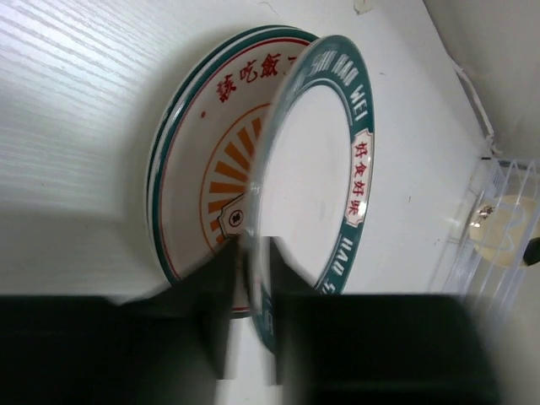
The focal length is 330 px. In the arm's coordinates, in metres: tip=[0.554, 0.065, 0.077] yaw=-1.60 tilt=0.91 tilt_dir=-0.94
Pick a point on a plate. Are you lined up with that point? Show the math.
Plate: pixel (201, 164)
Spot straight below the gripper: (191, 213)
Offset right in the picture ≈ 0.008 m
Offset up in the picture ≈ 0.025 m
Picture right, in the arm's axes = (cos(yaw), sin(yaw)) = (cos(-1.60), sin(-1.60)) = (-0.029, -1.000)
Picture up, in the arm's axes = (-sin(yaw), cos(yaw)) = (1.000, -0.029)
Move = offset right × picture right + offset up × picture up = 0.008 × (-0.029, -1.000) + 0.025 × (1.000, -0.029) = (0.025, -0.009) m
Goal = tip + move = (0.554, 0.065) + (0.025, -0.009) = (0.579, 0.056) m
Length of the move = √(0.025² + (-0.009)²) = 0.027 m
Lined up (within 0.02 m)? 0.027 ≥ 0.02, so no
